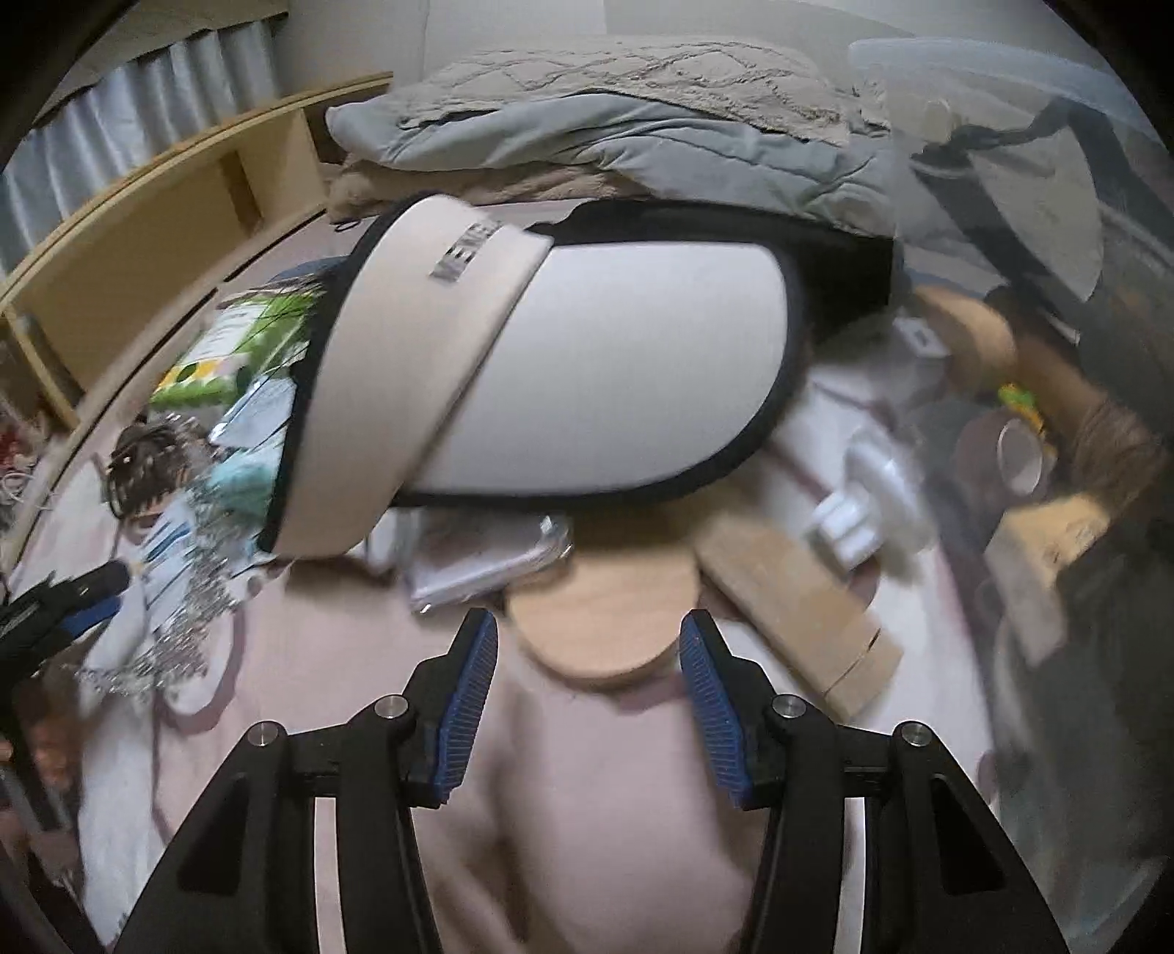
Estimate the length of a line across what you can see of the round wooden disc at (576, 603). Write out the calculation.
True size ≈ 6.6 cm
Endpoints: (506, 613), (701, 586)
Apparent size = √((701 − 506)² + (613 − 586)²) = 197 px
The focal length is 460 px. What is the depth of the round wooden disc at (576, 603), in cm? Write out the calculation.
Depth = focal length × true size ÷ apparent size = 460 × 6.6 ÷ 197 = 15.4 cm
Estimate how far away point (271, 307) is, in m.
0.30
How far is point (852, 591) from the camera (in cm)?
14.9
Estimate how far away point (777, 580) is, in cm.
14.2
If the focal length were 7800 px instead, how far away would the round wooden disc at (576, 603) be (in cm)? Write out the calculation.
Depth = focal length × true size ÷ apparent size = 7800 × 6.6 ÷ 197 = 261.3 cm
